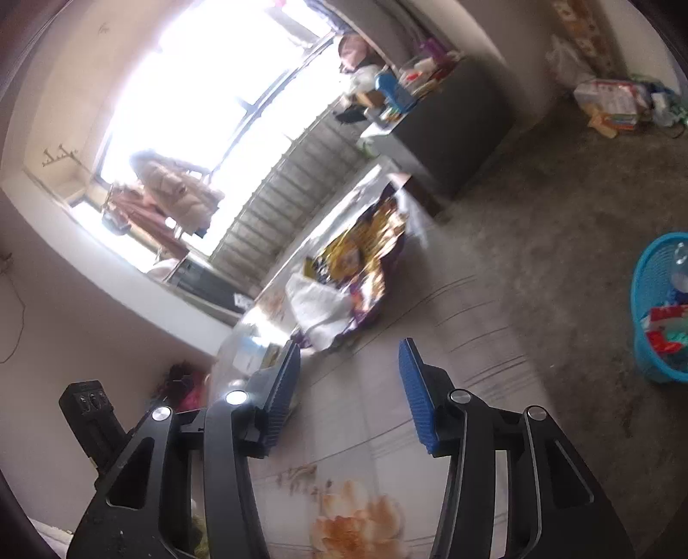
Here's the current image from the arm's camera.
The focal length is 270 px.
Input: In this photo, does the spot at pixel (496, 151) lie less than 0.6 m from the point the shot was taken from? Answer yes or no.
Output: No
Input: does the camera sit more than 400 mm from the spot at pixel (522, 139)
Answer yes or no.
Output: Yes
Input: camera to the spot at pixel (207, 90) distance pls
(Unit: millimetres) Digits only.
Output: 1608
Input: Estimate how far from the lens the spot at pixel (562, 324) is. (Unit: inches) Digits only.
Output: 19.4
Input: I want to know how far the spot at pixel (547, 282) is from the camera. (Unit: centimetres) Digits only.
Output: 57.2
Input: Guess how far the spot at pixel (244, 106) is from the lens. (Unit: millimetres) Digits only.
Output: 1790
